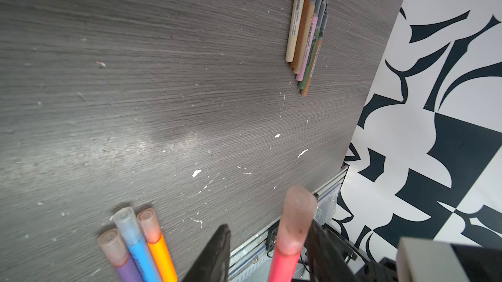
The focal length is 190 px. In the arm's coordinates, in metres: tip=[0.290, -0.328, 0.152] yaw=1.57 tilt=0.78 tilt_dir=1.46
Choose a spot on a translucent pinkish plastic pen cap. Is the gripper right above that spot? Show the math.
Translucent pinkish plastic pen cap: pixel (293, 229)
Going straight down, the gripper lands at: (166, 133)
Offset right in the picture ≈ 0.007 m
Offset up in the picture ≈ 0.009 m, after correcting for the viewing angle (in raw pixels, the point is below the landing spot)
Picture right, in the arm's axes = (cos(yaw), sin(yaw)) = (cos(1.57), sin(1.57)) = (0.001, 1.000)
Picture up, in the arm's axes = (-sin(yaw), cos(yaw)) = (-1.000, 0.001)
Move = offset right × picture right + offset up × picture up = 0.007 × (0.001, 1.000) + 0.009 × (-1.000, 0.001) = (-0.009, 0.007) m
Goal = tip + move = (0.290, -0.328) + (-0.009, 0.007) = (0.281, -0.321) m
Distance to move = √((-0.009)² + 0.007²) = 0.011 m
Lined up (within 0.02 m)? 0.011 < 0.02, so yes
